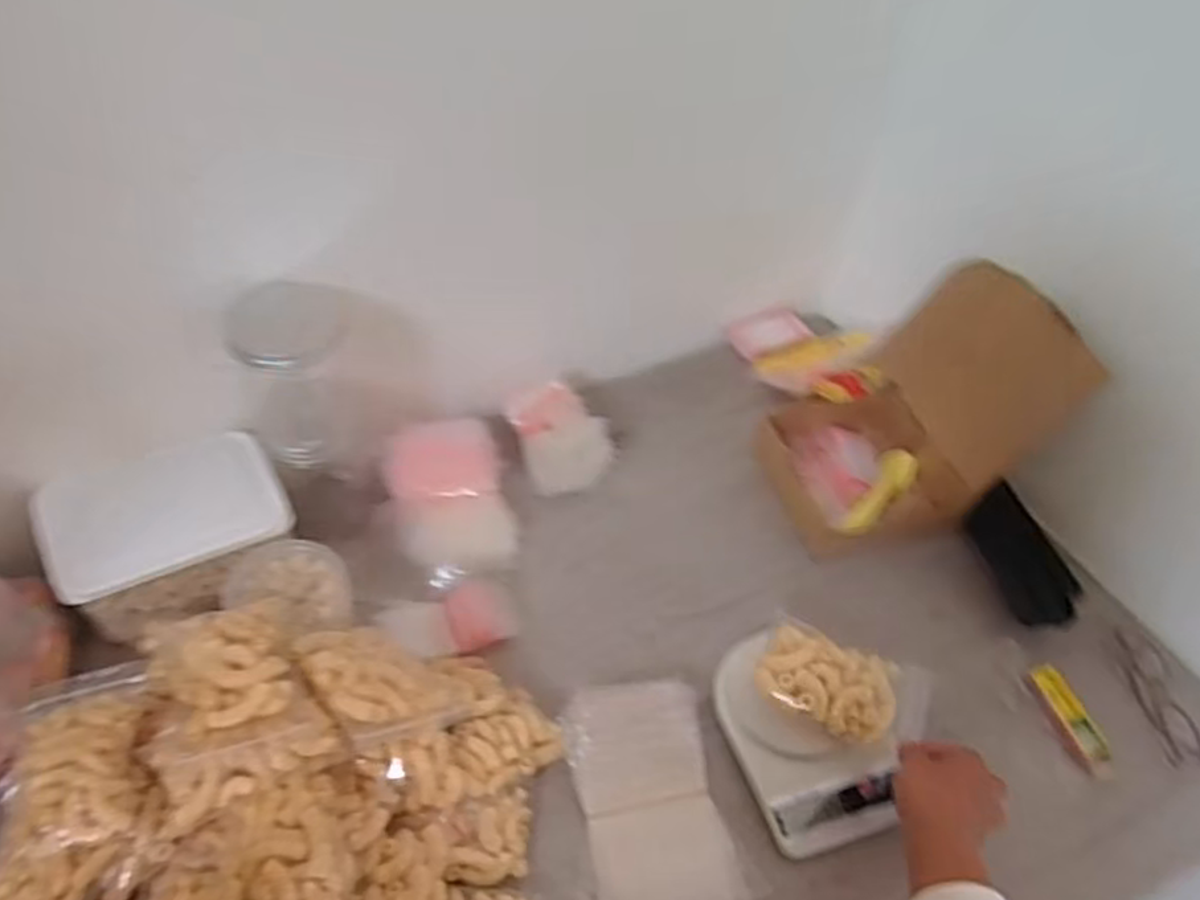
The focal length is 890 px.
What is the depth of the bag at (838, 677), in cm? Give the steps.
Endpoints: (758, 657), (899, 717)
True size: about 12.5 cm
Size in pixels = sqrt((899 - 758)^2 + (717 - 657)^2) = 153 px
Depth = focal length * true size / size in pixels = 890 * 12.5 / 153 = 72.7 cm
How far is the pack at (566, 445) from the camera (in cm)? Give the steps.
Endpoints: (542, 383), (585, 491)
True size: about 11.6 cm
Size in pixels = sqrt((585 - 542)^2 + (491 - 383)^2) = 116 px
Depth = focal length * true size / size in pixels = 890 * 11.6 / 116 = 89.0 cm
